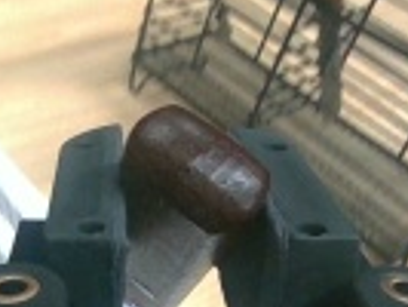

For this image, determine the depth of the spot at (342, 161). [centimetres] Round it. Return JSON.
{"value_cm": 44}

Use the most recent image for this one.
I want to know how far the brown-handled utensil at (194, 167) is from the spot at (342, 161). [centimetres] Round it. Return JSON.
{"value_cm": 37}

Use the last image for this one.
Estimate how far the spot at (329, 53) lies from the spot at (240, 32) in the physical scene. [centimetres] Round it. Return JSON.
{"value_cm": 20}

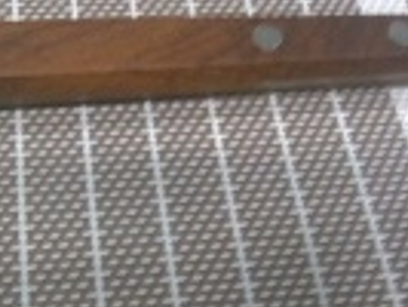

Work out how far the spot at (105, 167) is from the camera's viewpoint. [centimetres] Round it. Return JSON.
{"value_cm": 13}

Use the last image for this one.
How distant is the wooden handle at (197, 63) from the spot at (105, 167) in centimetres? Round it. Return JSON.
{"value_cm": 3}

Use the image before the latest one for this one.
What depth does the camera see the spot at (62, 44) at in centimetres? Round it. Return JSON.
{"value_cm": 46}

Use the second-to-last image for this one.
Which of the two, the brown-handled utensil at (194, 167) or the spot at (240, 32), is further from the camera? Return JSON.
{"value": "spot at (240, 32)"}

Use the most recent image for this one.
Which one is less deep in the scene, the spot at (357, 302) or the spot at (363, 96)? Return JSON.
{"value": "spot at (357, 302)"}

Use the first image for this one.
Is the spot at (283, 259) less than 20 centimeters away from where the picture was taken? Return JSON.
{"value": true}

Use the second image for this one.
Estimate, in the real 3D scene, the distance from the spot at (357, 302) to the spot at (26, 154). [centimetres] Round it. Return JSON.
{"value_cm": 7}

